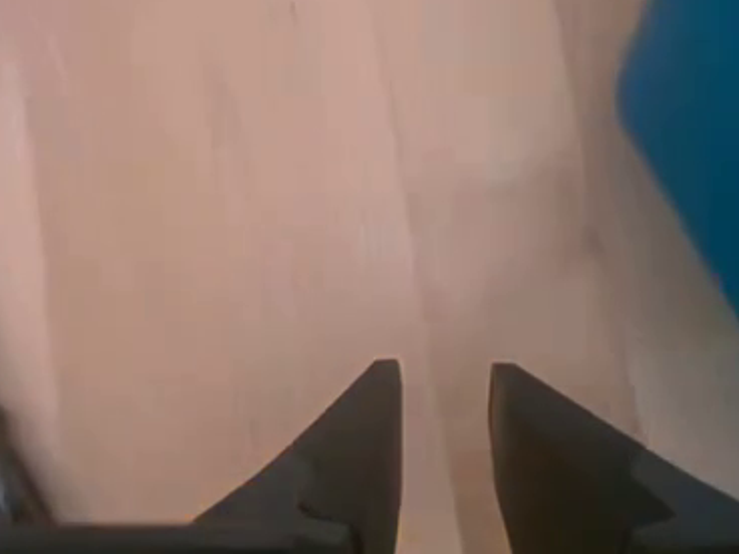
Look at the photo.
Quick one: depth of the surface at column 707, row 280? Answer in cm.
~16 cm.
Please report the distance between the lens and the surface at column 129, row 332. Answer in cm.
~16 cm.
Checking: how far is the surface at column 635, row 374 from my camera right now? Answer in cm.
~16 cm.
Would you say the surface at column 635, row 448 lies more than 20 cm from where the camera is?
No.
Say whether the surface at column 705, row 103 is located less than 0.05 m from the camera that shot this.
No.
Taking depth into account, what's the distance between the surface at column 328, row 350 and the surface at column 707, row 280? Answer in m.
~0.10 m.
